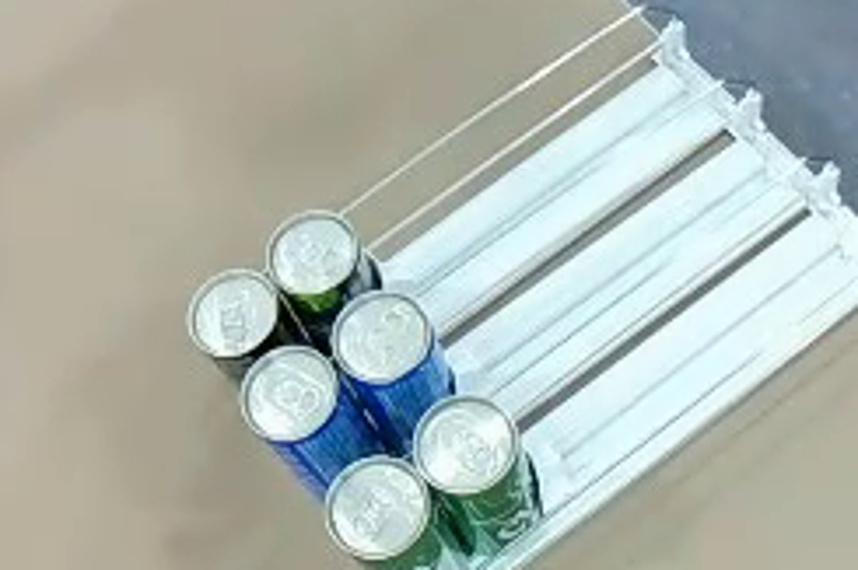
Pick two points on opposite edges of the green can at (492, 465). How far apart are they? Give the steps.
Actual size ≈ 4.6 cm
Opposite edges: (439, 492), (523, 450)
Apparent size = √((523 − 439)² + (492 − 450)²) = 94 px
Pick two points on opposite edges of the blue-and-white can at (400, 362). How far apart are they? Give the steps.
Actual size ≈ 4.8 cm
Opposite edges: (357, 389), (437, 340)
Apparent size = √((437 − 357)² + (389 − 340)²) = 94 px
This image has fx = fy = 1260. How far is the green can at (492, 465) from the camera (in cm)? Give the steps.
Distance = focal length × actual size ÷ apparent size = 1260 × 4.6 ÷ 94 = 61.7 cm
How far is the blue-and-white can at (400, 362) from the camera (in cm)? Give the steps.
Distance = focal length × actual size ÷ apparent size = 1260 × 4.8 ÷ 94 = 64.3 cm
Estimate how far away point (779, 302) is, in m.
0.774
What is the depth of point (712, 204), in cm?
80.3
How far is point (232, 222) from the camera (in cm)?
83.3
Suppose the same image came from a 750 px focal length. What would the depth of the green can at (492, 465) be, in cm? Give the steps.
Distance = focal length × actual size ÷ apparent size = 750 × 4.6 ÷ 94 = 36.7 cm
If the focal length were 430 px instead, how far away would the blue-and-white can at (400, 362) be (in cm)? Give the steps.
Distance = focal length × actual size ÷ apparent size = 430 × 4.8 ÷ 94 = 22.0 cm
